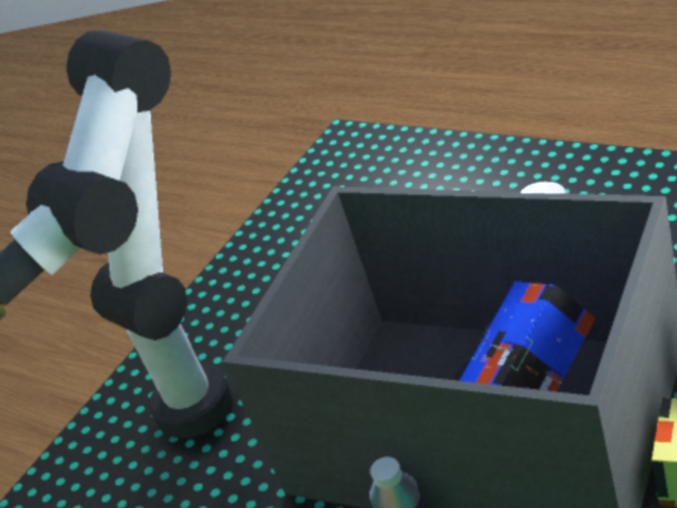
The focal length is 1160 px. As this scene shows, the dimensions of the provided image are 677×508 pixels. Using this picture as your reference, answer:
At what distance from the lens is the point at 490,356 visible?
1243mm

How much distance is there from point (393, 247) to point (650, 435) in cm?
38.8

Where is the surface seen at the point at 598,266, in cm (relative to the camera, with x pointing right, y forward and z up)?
(29.6, 131.9, -1.5)

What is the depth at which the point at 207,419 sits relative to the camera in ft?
4.771

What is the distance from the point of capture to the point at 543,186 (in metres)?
1.496

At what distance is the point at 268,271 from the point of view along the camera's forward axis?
1.691 meters

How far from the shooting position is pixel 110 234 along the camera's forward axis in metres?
1.182

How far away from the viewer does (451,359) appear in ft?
4.734

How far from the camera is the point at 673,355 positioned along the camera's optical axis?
51.40 inches

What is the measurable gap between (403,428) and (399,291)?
1.097 ft

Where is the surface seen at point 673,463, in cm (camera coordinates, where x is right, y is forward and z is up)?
(33.1, 115.0, -20.7)

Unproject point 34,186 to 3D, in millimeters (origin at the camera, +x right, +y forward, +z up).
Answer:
(-313, 1193, 70)

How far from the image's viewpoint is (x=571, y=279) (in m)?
1.349

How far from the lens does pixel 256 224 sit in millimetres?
1793

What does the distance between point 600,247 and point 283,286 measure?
35.7 cm
